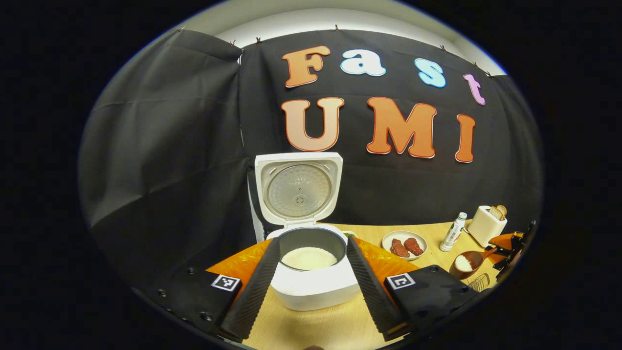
Depth estimate for pixel <298, 80>, please. [mm] No need to be exact. Return JSON.
Answer: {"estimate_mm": 727}
Looking at this photo, would you say pixel <322, 295> is nearer to the camera than pixel <370, 81>? Return JSON.
Answer: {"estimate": true}
In the actual world, pixel <298, 80> is how far from pixel <206, 226>, in mm? No need to be exact. Return JSON.
Answer: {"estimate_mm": 1008}
